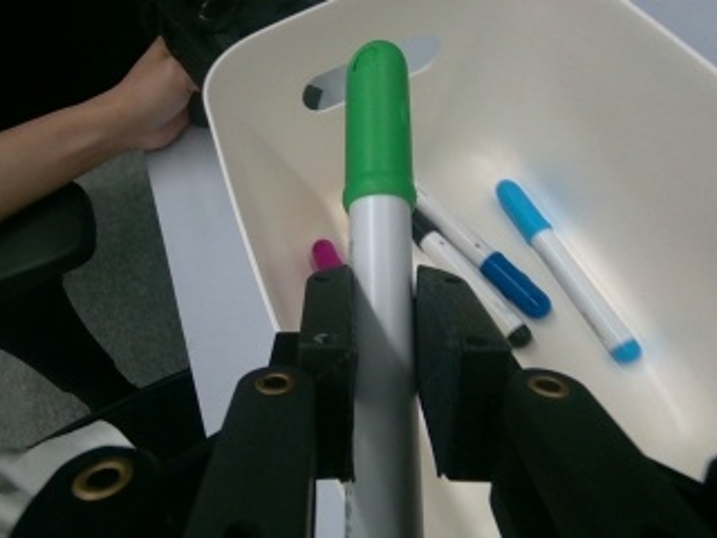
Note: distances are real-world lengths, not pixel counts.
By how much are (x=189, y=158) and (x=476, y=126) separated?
0.771 feet

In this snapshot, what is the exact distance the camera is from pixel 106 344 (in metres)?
1.11

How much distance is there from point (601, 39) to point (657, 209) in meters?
0.09

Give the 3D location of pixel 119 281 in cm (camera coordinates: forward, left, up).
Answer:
(119.5, 60.2, -3.1)

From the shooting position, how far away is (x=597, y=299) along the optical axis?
0.29 meters

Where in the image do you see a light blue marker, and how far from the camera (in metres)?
(563, 270), 0.297 metres

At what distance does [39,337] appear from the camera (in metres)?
0.44

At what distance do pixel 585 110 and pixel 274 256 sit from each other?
180 mm

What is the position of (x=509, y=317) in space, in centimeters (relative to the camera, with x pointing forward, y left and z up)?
(29.0, -8.8, -2.8)

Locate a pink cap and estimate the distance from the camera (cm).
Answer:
(323, 252), 32.3 cm

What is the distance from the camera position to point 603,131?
255 mm

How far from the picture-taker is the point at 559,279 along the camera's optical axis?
30.0cm

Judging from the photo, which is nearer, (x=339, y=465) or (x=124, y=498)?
(x=124, y=498)

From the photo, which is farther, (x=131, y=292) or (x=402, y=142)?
(x=131, y=292)

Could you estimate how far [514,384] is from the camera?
0.07 meters

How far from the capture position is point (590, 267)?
0.30 m

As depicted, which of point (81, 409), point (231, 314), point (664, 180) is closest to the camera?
point (664, 180)

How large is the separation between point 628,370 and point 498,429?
239mm

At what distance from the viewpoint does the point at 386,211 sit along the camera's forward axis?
115mm
